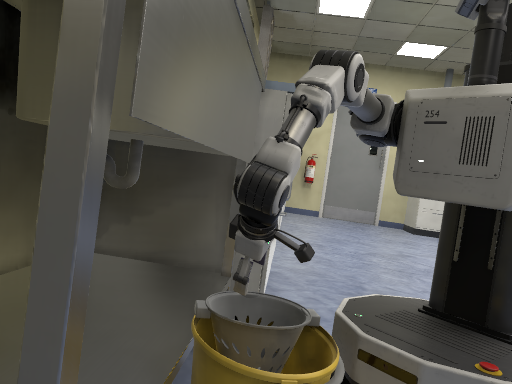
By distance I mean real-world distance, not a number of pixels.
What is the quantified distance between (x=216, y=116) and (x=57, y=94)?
0.42 meters

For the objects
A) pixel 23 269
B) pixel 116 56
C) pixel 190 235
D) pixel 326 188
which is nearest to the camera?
pixel 116 56

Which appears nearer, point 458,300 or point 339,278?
point 458,300

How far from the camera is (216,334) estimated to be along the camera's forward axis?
855 millimetres

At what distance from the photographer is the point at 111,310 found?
3.305ft

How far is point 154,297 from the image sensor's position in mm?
1148

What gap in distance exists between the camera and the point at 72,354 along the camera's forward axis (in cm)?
35.8

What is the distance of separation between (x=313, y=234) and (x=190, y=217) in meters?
3.32

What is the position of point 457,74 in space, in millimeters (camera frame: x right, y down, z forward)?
(3300, -1925, 7034)

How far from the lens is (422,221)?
6444mm

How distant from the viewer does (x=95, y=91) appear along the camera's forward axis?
1.093 ft

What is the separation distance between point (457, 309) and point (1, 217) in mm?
1231

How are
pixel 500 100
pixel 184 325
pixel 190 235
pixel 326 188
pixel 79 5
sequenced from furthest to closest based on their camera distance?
pixel 326 188 > pixel 190 235 > pixel 184 325 > pixel 500 100 > pixel 79 5

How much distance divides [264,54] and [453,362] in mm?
4868

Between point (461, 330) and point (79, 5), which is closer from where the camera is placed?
point (79, 5)

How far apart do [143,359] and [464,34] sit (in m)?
5.84

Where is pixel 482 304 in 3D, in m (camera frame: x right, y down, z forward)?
(0.559, 0.278, 1.060)

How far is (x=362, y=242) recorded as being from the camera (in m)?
4.65

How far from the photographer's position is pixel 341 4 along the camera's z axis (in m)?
4.98

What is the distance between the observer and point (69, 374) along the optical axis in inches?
14.08

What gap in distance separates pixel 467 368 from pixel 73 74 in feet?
2.78

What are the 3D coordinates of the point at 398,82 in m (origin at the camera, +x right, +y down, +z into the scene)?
(2.361, -1.814, 7.115)
